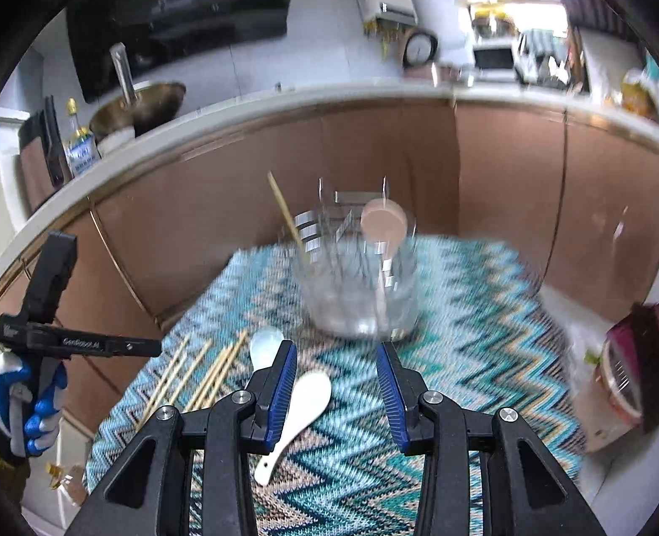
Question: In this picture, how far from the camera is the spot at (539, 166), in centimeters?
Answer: 60.8 cm

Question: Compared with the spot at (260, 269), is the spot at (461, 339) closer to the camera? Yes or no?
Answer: Yes

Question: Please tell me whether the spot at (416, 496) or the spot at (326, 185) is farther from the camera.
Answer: The spot at (326, 185)

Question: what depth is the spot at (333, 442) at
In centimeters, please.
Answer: 20.4 cm

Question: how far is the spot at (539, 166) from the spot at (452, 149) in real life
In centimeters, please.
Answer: 35.5 cm

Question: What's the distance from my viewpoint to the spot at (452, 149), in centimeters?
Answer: 85.8 cm

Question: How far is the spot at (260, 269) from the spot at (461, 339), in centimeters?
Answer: 38.5 cm

